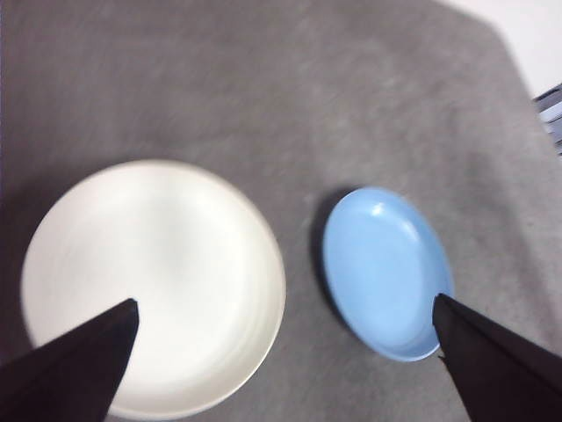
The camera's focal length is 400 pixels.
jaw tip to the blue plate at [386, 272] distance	37.5 cm
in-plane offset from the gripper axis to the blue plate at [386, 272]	right 11.7 cm and down 16.4 cm
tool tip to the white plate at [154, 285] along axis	18.5 cm
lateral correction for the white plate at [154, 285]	left
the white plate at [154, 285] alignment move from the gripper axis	left 11.2 cm and down 10.3 cm
